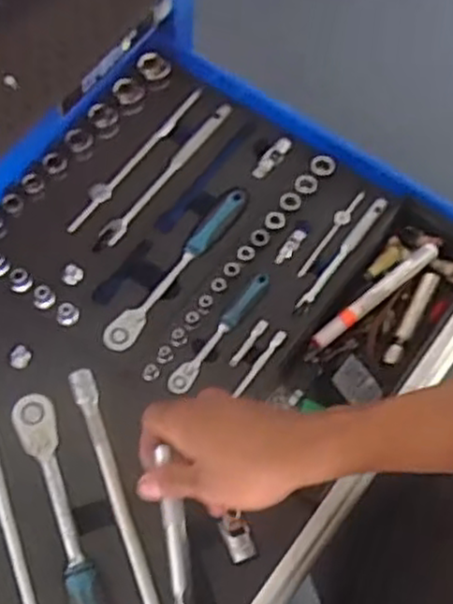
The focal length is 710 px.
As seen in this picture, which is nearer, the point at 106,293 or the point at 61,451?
the point at 61,451

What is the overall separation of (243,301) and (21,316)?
187 millimetres

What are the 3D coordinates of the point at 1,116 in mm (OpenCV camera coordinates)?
(-179, -143, 599)

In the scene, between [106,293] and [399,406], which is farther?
[106,293]

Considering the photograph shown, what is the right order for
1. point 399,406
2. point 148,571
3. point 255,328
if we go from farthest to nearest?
point 255,328
point 148,571
point 399,406

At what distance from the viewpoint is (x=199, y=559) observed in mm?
508

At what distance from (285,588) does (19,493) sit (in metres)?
0.216

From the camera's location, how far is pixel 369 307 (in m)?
0.633

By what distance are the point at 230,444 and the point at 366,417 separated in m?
0.085

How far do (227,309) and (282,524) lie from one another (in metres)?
0.186

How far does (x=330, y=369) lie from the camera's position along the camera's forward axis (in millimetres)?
615

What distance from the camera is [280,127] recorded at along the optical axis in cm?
69.8

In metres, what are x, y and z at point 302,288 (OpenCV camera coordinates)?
(0.065, -0.009, 0.628)

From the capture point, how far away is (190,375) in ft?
1.916

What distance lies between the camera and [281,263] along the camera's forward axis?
0.638 m

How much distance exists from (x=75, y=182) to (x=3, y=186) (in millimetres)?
63

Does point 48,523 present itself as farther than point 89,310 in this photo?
No

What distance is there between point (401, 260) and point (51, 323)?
313mm

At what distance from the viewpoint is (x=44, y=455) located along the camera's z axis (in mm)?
541

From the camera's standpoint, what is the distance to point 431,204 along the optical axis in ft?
2.173

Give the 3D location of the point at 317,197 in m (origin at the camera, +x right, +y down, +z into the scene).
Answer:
(0.081, -0.089, 0.672)

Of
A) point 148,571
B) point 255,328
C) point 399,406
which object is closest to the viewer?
point 399,406

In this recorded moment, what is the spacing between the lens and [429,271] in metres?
0.673
